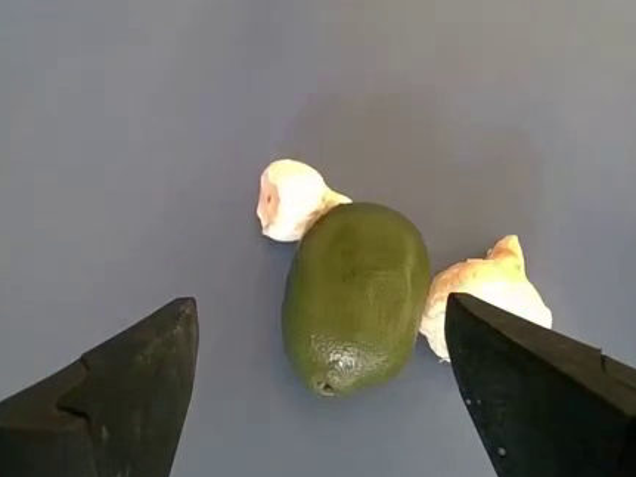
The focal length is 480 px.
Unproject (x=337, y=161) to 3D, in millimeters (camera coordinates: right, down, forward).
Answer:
(8, -37, 230)

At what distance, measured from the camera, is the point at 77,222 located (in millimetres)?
203

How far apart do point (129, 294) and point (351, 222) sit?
0.319 ft

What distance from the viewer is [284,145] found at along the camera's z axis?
0.758 feet

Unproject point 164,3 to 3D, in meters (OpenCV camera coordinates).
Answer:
(-0.089, -0.135, 0.267)

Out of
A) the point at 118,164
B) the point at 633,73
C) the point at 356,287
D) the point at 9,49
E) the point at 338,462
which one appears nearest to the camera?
the point at 356,287

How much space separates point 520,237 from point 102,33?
24.0 centimetres

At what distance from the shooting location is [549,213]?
0.229 metres

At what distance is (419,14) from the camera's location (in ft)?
0.918

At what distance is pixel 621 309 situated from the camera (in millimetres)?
211

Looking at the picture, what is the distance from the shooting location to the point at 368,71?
0.843 ft

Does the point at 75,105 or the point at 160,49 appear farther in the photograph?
the point at 160,49

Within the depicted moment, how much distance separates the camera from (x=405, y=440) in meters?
0.179

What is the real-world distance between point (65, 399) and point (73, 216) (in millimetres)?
167

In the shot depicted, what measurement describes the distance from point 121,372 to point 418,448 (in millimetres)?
142

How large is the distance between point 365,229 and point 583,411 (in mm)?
102

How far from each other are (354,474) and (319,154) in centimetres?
13.9

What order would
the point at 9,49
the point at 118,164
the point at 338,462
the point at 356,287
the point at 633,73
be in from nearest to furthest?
the point at 356,287 < the point at 338,462 < the point at 118,164 < the point at 9,49 < the point at 633,73

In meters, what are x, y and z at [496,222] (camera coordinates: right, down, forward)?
(0.080, -0.007, 0.224)

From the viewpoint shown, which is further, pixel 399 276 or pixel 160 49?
pixel 160 49

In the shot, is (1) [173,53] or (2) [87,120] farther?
(1) [173,53]

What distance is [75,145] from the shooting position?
22.0 centimetres

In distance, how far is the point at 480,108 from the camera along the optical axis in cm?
25.2
